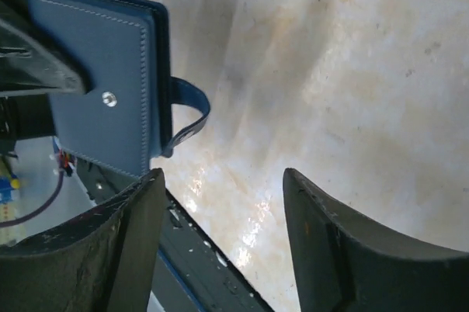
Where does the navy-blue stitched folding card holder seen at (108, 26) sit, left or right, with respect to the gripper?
Left.
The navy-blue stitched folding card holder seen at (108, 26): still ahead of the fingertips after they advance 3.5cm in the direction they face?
Yep.
